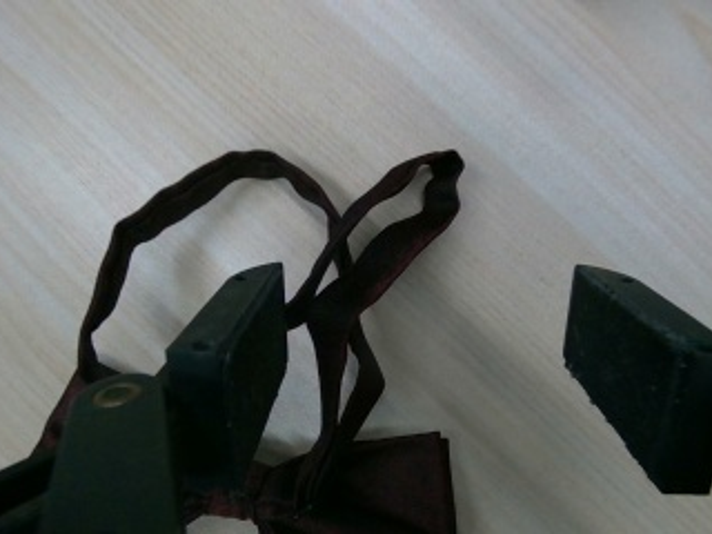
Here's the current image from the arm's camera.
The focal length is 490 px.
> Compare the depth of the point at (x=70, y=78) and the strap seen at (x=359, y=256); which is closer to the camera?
The strap seen at (x=359, y=256)
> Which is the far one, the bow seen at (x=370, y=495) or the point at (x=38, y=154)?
The point at (x=38, y=154)
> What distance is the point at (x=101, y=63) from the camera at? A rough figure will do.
159 millimetres
